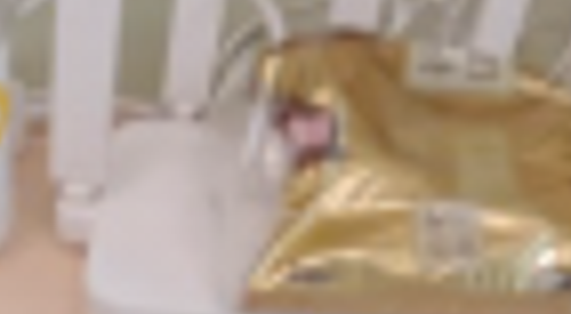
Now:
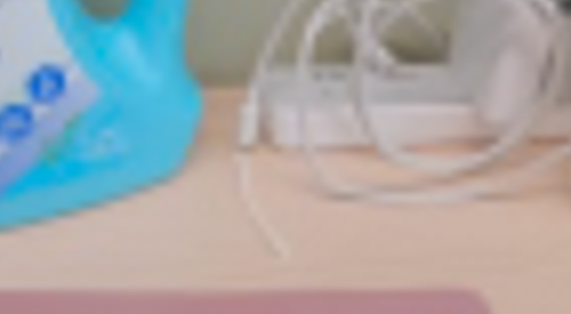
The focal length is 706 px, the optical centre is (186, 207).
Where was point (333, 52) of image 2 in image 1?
out of view
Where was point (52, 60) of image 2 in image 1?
out of view
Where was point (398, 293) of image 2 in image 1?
out of view
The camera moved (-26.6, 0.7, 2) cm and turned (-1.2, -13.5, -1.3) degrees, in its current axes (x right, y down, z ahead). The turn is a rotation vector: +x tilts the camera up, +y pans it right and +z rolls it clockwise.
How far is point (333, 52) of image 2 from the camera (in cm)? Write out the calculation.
Same point in image 1: out of view, so can't triangulate
Estimated depth ≈ 38.1 cm
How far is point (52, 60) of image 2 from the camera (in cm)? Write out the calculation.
Same point in image 1: out of view, so can't triangulate
Estimated depth ≈ 27.1 cm
